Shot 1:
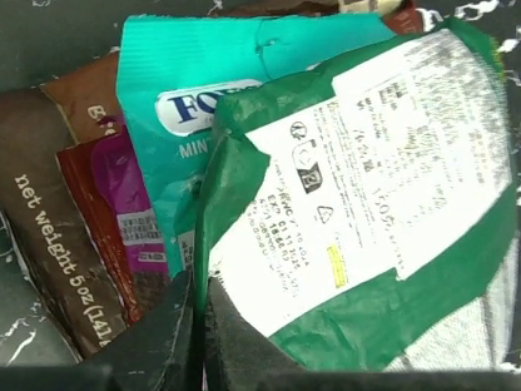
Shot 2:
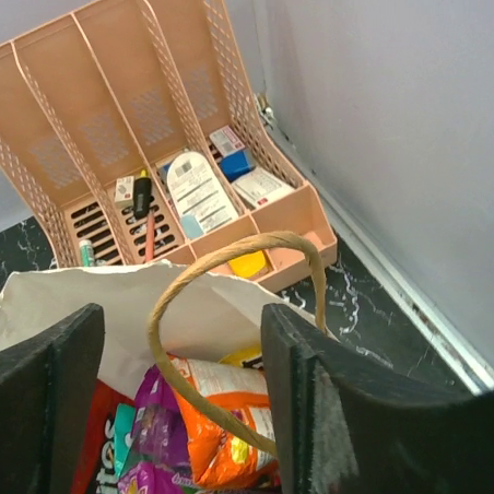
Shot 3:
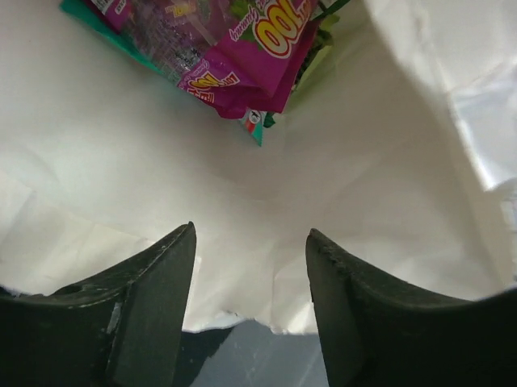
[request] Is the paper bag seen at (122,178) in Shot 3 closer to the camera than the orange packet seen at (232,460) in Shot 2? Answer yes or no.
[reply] yes
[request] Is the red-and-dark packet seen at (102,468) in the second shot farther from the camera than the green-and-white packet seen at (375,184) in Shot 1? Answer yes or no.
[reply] yes
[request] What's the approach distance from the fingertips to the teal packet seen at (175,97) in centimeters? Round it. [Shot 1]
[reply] 4
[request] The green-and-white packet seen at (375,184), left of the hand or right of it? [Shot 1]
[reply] right
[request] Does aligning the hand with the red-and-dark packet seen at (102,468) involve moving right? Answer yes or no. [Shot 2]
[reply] no
